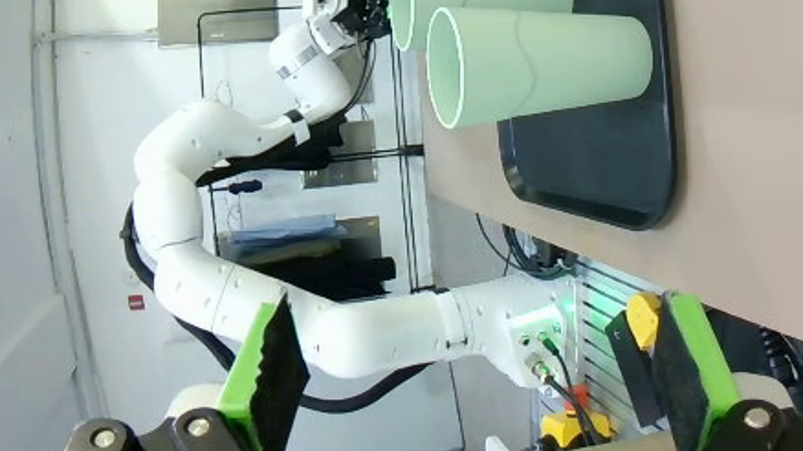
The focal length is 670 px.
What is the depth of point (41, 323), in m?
3.240
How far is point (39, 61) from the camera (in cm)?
348.4
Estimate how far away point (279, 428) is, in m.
0.121
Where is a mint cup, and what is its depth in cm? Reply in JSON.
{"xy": [499, 63], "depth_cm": 44.5}
